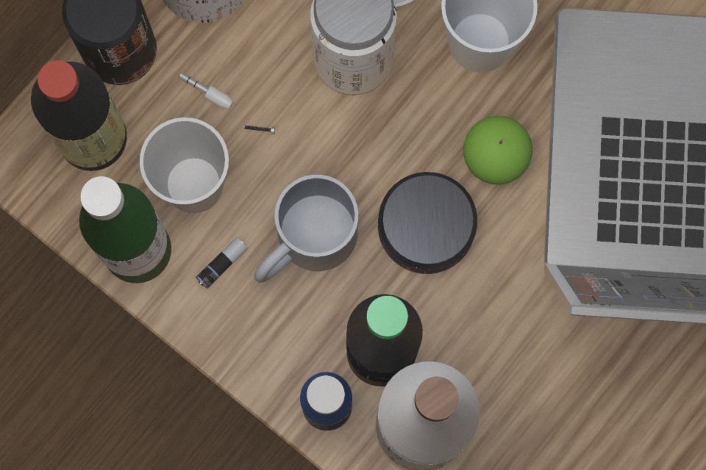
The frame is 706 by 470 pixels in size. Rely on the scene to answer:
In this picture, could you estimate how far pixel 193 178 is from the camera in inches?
61.15

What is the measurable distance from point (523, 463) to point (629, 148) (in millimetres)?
289

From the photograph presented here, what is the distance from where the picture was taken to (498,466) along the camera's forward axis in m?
1.513

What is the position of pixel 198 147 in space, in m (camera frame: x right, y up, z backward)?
(-0.133, 0.075, -1.529)

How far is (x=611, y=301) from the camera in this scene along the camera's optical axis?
134.5cm

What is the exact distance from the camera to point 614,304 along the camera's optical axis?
1.332 meters

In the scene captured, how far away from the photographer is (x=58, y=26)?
2.322 m

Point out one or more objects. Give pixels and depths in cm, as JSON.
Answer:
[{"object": "battery", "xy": [221, 263], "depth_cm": 153.0}]

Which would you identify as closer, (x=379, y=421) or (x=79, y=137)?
(x=379, y=421)

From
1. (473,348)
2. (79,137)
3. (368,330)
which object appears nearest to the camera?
(368,330)

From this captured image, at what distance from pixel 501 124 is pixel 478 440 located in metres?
0.271

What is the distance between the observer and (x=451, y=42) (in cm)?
151.4

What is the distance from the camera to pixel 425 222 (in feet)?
4.972

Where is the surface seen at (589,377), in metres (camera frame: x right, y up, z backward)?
(0.203, -0.122, -1.527)

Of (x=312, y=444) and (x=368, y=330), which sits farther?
(x=312, y=444)

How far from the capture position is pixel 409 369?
4.376 feet

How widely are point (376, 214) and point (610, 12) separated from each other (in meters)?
0.275

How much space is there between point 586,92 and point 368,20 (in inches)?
9.38
